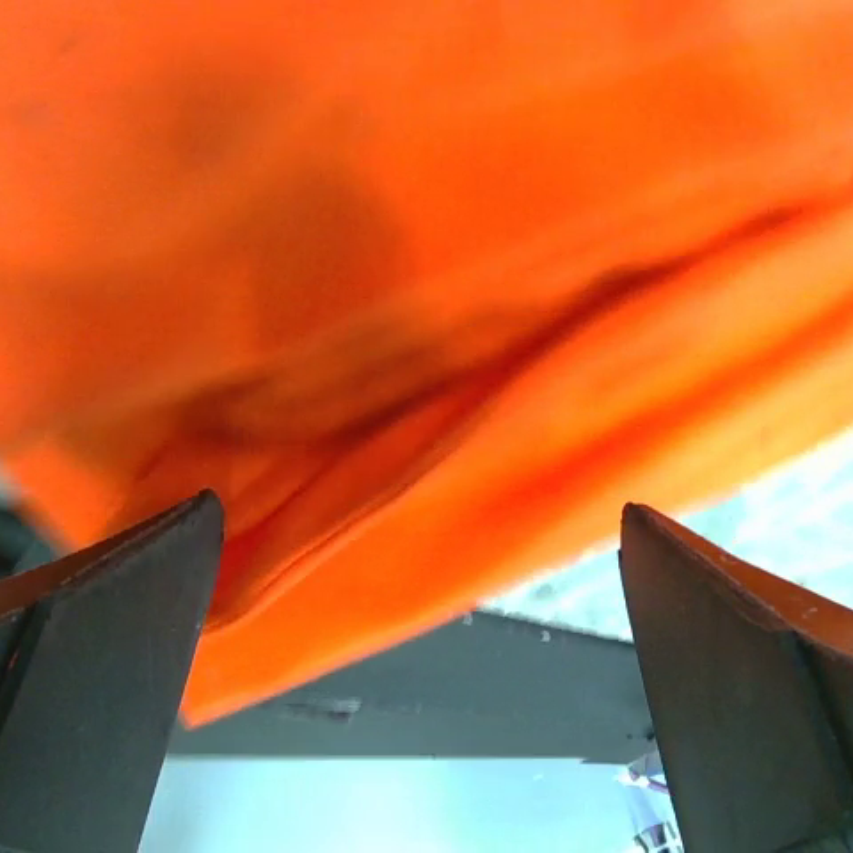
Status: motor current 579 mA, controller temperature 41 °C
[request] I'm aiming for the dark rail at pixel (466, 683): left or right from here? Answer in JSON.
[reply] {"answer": "right"}
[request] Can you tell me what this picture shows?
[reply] A close-up view from a gripper with two dark jaws, with a creased orange cloth filling most of the view and a dark bar and pale surfaces behind it.
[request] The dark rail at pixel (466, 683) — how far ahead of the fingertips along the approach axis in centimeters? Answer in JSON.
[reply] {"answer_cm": 3.3}
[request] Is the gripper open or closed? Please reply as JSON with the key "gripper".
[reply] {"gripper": "open"}
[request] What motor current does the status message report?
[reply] The motor current is reported as 579 mA.
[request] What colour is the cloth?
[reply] Bright orange
